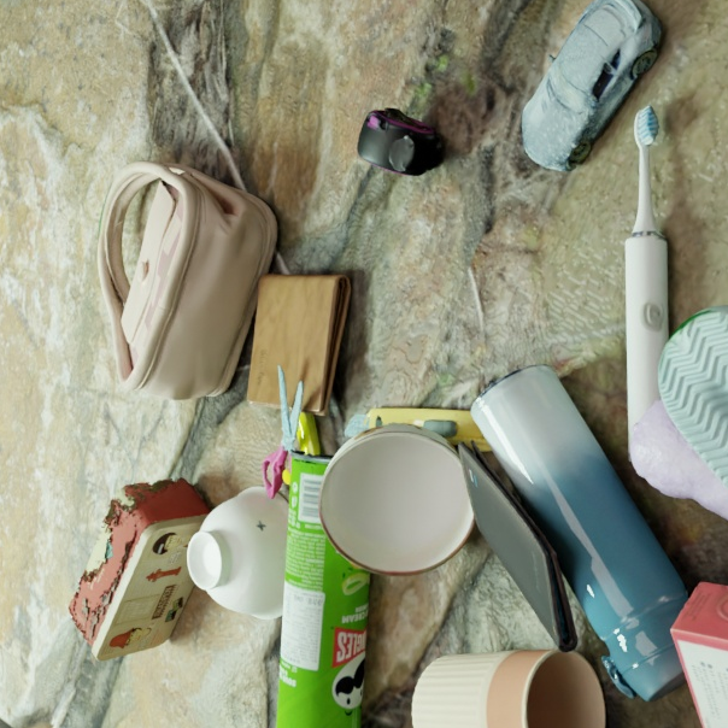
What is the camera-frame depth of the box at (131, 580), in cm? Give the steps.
Edge pixels: (178, 479), (105, 660)
True size across the line of sight: about 18.3 cm
Size in pixels = sqrt((178 - 105)^2 + (660 - 479)^2) = 195 px
Focal length: about 1110 px
Distance = focal length * true size / size in pixels = 1110 * 18.3 / 195 = 104.2 cm
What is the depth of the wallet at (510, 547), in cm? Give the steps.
Edge pixels: (458, 453), (575, 629)
True size across the line of sight: about 13.8 cm
Size in pixels = sqrt((575 - 458)^2 + (629 - 453)^2) = 211 px
Distance = focal length * true size / size in pixels = 1110 * 13.8 / 211 = 72.6 cm
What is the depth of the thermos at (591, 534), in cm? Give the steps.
Edge pixels: (512, 375), (676, 688)
True size across the line of sight: about 22.4 cm
Size in pixels = sqrt((676 - 512)^2 + (688 - 375)^2) = 353 px
Distance = focal length * true size / size in pixels = 1110 * 22.4 / 353 = 70.4 cm
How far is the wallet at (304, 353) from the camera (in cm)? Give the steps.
Edge pixels: (334, 274), (316, 415)
True size across the line of sight: about 11.8 cm
Size in pixels = sqrt((334 - 316)^2 + (415 - 274)^2) = 142 px
Distance = focal length * true size / size in pixels = 1110 * 11.8 / 142 = 92.2 cm
